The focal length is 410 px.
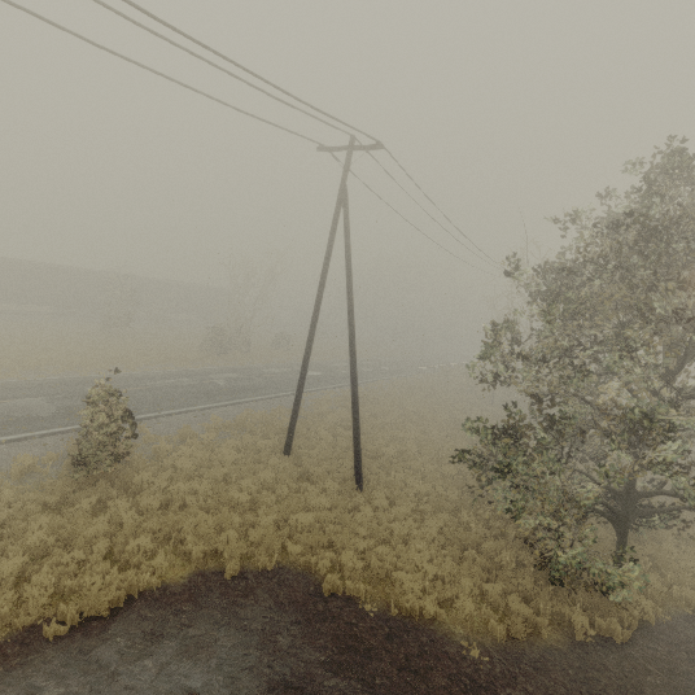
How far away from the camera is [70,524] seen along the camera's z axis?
963 cm

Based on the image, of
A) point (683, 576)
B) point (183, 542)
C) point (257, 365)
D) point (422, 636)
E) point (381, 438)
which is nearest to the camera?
point (422, 636)

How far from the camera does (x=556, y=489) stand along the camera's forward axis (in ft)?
33.7

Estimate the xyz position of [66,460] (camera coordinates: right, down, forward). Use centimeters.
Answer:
(-882, 357, 1261)

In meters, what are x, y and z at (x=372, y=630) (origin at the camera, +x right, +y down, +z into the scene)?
(0.51, 6.01, 8.92)

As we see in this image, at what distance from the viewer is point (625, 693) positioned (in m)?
8.65

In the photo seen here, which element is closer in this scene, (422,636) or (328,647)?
(328,647)

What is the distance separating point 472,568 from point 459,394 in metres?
23.9

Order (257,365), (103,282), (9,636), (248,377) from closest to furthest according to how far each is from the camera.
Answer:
(9,636) < (248,377) < (257,365) < (103,282)

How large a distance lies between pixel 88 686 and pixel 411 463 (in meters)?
13.0

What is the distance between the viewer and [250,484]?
519 inches

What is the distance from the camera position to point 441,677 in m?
8.13

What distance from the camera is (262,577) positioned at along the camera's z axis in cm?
986

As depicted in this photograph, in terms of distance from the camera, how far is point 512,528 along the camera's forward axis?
13.1 m

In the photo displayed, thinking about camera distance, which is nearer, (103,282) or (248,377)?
(248,377)

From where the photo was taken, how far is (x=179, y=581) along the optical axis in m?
9.20

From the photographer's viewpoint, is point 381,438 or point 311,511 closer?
point 311,511

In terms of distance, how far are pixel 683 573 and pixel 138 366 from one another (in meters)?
28.1
